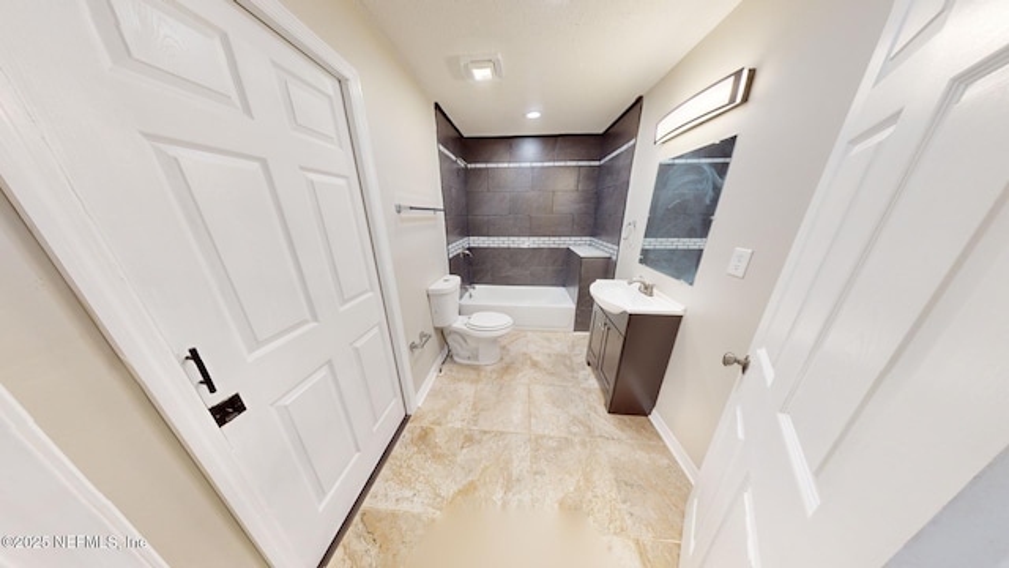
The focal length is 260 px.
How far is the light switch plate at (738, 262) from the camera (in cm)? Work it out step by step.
Edges: (744, 247), (734, 277)
Physical span ~ 13.6 cm
Span in the image = sqrt((744 - 734)**2 + (277 - 247)**2) = 32 px
Distance = focal length * physical span / span in the image = 260 * 13.6 / 32 = 110.5 cm
